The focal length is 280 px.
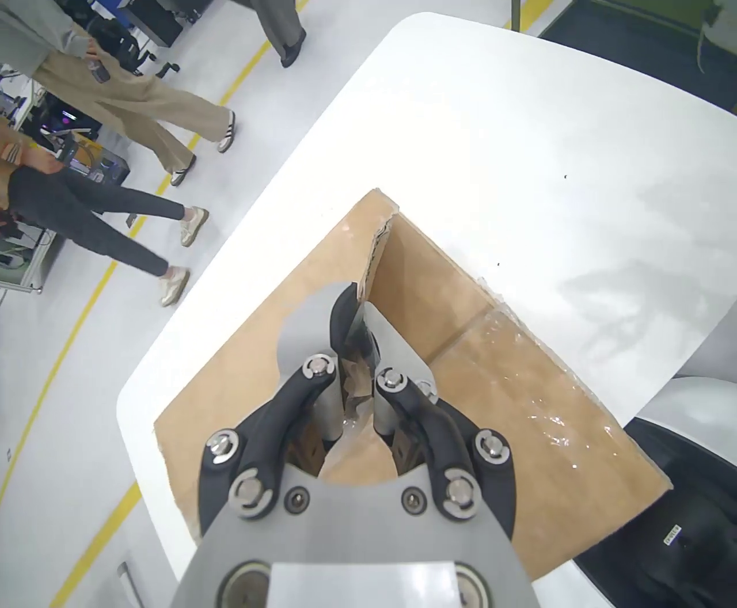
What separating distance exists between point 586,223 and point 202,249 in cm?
165.3

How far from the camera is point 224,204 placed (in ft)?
4.95

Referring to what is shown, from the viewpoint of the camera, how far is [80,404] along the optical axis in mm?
1708

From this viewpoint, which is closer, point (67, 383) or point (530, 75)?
point (530, 75)

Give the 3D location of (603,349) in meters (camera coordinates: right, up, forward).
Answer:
(0.241, -0.043, 0.259)

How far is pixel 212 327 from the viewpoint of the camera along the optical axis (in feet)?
1.60

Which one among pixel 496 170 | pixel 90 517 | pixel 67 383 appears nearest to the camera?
pixel 496 170

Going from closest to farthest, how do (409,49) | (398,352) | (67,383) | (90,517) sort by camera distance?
(398,352), (409,49), (90,517), (67,383)

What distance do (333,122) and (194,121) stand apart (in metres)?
1.39

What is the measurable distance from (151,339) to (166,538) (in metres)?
1.38

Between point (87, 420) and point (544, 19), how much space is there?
126.35 inches

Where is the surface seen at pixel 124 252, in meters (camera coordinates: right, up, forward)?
(-1.058, 0.240, 1.198)

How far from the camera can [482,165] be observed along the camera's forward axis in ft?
1.14

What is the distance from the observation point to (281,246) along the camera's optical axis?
0.46 m

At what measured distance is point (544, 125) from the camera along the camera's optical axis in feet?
1.07

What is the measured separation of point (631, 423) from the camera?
46.5cm

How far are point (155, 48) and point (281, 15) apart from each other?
231.4 centimetres

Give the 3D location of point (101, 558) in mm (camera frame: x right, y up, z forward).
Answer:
(-1448, -1427, 1351)

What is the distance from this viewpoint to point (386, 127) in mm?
420

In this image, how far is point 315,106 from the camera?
1390 mm

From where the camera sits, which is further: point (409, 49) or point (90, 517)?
point (90, 517)

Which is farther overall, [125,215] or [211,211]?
[125,215]

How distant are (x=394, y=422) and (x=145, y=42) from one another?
4.46 metres
